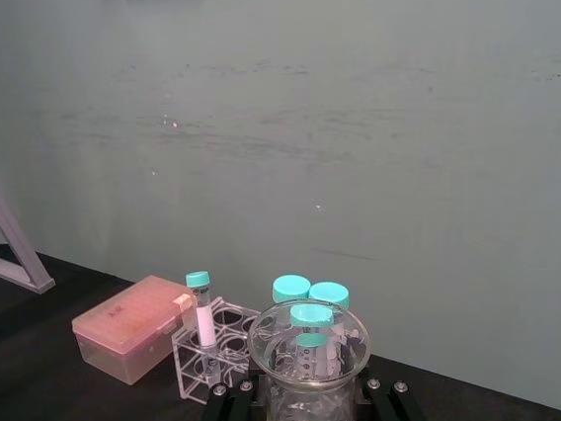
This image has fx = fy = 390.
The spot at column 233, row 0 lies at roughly sixty-seven centimetres from the camera.
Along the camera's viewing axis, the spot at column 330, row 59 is sixty-three centimetres out.
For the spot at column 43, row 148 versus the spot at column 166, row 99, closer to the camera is the spot at column 166, row 99.
